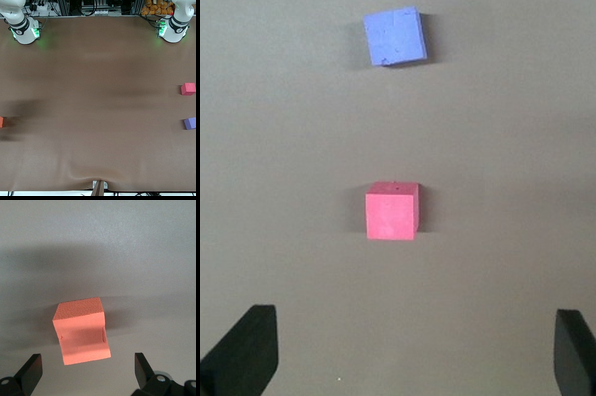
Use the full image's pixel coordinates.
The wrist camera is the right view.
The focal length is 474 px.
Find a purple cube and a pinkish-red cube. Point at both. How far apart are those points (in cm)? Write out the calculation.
Purple cube: at (395, 38), depth ≈ 54.5 cm
Pinkish-red cube: at (392, 212), depth ≈ 58.5 cm
Difference across the image ≈ 20.6 cm
Depth difference = 58.5 − 54.5 = 4.0 cm
Total distance = √(difference across the image² + depth difference²) = √(20.6² + 4.0²) = 21.0 cm
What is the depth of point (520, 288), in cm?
65.7
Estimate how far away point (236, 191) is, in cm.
64.6
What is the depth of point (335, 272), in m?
0.663
